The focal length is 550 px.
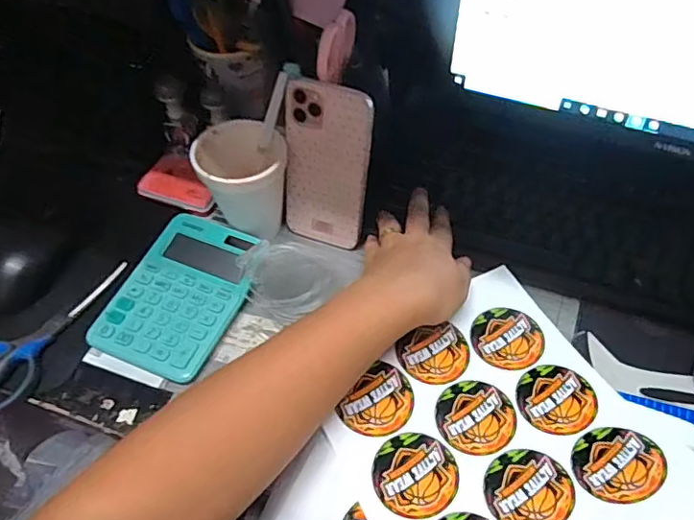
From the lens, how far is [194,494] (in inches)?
11.36

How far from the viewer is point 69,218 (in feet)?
1.792

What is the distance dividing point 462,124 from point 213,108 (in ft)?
0.801

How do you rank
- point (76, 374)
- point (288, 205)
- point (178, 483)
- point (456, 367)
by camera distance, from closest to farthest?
point (178, 483) < point (456, 367) < point (76, 374) < point (288, 205)

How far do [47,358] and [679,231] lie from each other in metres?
0.565

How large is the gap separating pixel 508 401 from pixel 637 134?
27.0 centimetres

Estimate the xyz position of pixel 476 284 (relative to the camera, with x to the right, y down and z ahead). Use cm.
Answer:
(11.3, 2.2, 46.9)

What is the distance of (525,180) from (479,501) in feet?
1.017

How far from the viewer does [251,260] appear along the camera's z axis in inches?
18.77

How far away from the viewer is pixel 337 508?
0.349 m

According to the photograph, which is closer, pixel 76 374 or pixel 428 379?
pixel 428 379

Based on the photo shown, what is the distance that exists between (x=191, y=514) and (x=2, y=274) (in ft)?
1.051

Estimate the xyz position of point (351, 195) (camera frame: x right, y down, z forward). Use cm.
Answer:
(0.6, -5.5, 49.9)

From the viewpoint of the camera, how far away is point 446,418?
0.391m

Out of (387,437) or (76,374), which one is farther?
(76,374)

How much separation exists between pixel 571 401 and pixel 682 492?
95mm

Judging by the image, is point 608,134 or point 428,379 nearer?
point 428,379

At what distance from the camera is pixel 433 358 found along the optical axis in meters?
0.422

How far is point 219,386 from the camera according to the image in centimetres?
31.5

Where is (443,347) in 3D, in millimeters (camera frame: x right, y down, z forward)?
(78, 71, 429)

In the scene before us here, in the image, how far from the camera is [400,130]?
536 millimetres

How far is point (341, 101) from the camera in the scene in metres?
0.463

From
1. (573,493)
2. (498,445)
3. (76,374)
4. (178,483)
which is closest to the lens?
(178,483)
